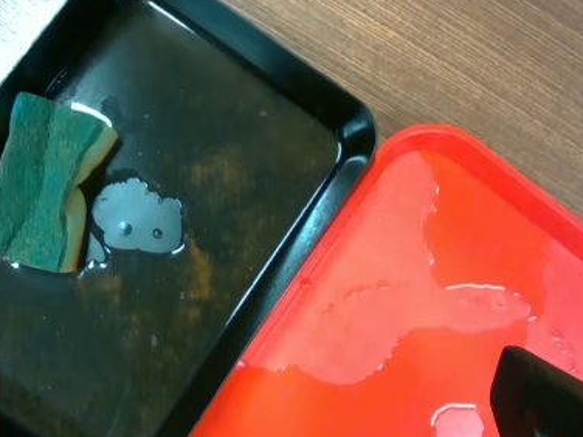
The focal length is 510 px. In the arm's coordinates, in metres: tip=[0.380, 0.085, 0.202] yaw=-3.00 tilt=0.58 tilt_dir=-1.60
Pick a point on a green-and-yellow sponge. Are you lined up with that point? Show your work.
Green-and-yellow sponge: at (27, 228)
Going straight down, the gripper lands at: (202, 292)
Offset right in the image ≈ -0.096 m
Offset up in the image ≈ 0.036 m
Image right, in the arm's axes = (cos(yaw), sin(yaw)) = (cos(-3.00), sin(-3.00)) = (-0.990, -0.141)
Image up, in the arm's axes = (-sin(yaw), cos(yaw)) = (0.141, -0.990)
Move = offset right · image right + offset up · image up = -0.096 · (-0.990, -0.141) + 0.036 · (0.141, -0.990) = (0.100, -0.022) m
Target = tip + move = (0.380, 0.085) + (0.100, -0.022) = (0.480, 0.063) m
Length of the move = √(0.100² + (-0.022)²) = 0.102 m
Lined up (within 0.02 m)? 0.102 ≥ 0.02, so no
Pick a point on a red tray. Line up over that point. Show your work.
Red tray: at (456, 268)
Going straight down, the gripper lands at: (202, 292)
Offset right in the image ≈ 0.165 m
Offset up in the image ≈ 0.015 m
Image right, in the arm's axes = (cos(yaw), sin(yaw)) = (cos(-3.00), sin(-3.00)) = (-0.990, -0.141)
Image up, in the arm's axes = (-sin(yaw), cos(yaw)) = (0.141, -0.990)
Move = offset right · image right + offset up · image up = 0.165 · (-0.990, -0.141) + 0.015 · (0.141, -0.990) = (-0.161, -0.038) m
Target = tip + move = (0.380, 0.085) + (-0.161, -0.038) = (0.219, 0.047) m
Length of the move = √((-0.161)² + (-0.038)²) = 0.165 m
Lined up already (within 0.02 m)? 0.165 ≥ 0.02, so no
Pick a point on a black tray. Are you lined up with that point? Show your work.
Black tray: at (112, 341)
Going straight down, the gripper lands at: (202, 292)
Offset right in the image ≈ -0.053 m
Offset up in the image ≈ -0.029 m
Image right, in the arm's axes = (cos(yaw), sin(yaw)) = (cos(-3.00), sin(-3.00)) = (-0.990, -0.141)
Image up, in the arm's axes = (-sin(yaw), cos(yaw)) = (0.141, -0.990)
Move = offset right · image right + offset up · image up = -0.053 · (-0.990, -0.141) + (-0.029) · (0.141, -0.990) = (0.048, 0.036) m
Target = tip + move = (0.380, 0.085) + (0.048, 0.036) = (0.428, 0.121) m
Length of the move = √(0.048² + 0.036²) = 0.060 m
Lined up (within 0.02 m)? 0.060 ≥ 0.02, so no
